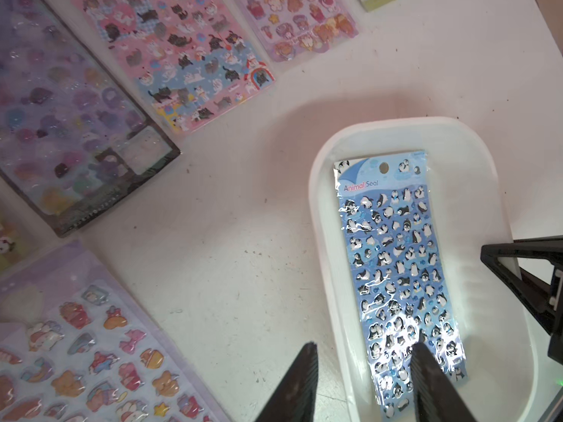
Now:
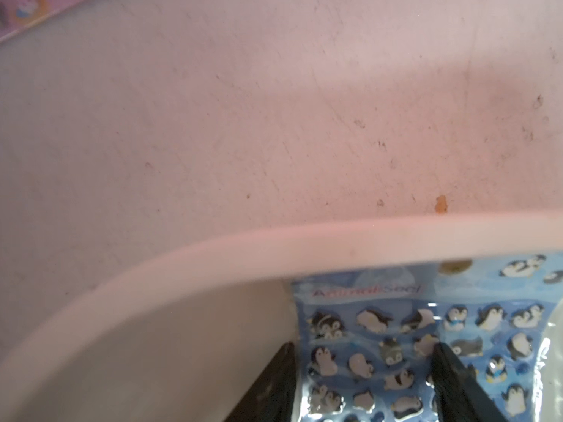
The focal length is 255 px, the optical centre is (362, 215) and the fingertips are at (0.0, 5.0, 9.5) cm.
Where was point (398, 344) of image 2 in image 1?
[377, 212]
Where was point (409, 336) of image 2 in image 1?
[380, 208]
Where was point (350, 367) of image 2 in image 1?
[362, 226]
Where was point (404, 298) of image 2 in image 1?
[374, 189]
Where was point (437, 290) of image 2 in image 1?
[384, 183]
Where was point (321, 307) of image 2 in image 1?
[348, 198]
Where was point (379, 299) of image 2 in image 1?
[371, 192]
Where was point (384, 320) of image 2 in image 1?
[370, 200]
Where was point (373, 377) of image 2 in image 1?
[372, 229]
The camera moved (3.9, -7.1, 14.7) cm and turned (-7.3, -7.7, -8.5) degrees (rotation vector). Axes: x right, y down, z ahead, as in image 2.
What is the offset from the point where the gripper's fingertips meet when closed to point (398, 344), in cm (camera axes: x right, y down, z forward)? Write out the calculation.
In image 1: (377, 212)
Lens distortion: small
Corrected for the turn = (377, 212) rotated by (7.3, 7.7, 8.5) degrees = (415, 184)
Disparity in y = 184 - 344 = -160 px
Pixels from centre = 184 - 215 = -31 px
Depth = (focal length * move down - pixels from centre * move ahead) / disparity = (255 * (-7.1) - (-31) * 14.7) / (-160) = (-1810.5 - (-455.7)) / (-160) = -1354.8 / (-160) = 8.5 cm
Right of the camera ~ 1.2 cm
Down from the camera ~ 4.0 cm
Offset = (right, down, depth) - fingertips = (1.2, 4.0, 8.5) - (0.0, 5.0, 9.5) = (1.2, -1.0, -1.0) cm
Would the fingertips close on that exact spot? maybe
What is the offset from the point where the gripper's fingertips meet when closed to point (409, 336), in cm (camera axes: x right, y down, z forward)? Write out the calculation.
In image 1: (380, 208)
Lens distortion: small
Corrected for the turn = (380, 208) rotated by (7.3, 7.7, 8.5) degrees = (419, 180)
Disparity in y = 180 - 336 = -156 px
Pixels from centre = 180 - 215 = -35 px
Depth = (focal length * move down - pixels from centre * move ahead) / disparity = (255 * (-7.1) - (-35) * 14.7) / (-156) = (-1810.5 - (-514.5)) / (-156) = -1296 / (-156) = 8.3 cm
Right of the camera ~ 1.5 cm
Down from the camera ~ 3.7 cm
Offset = (right, down, depth) - fingertips = (1.5, 3.7, 8.3) - (0.0, 5.0, 9.5) = (1.5, -1.3, -1.2) cm
Would the fingertips close on that exact spot? maybe
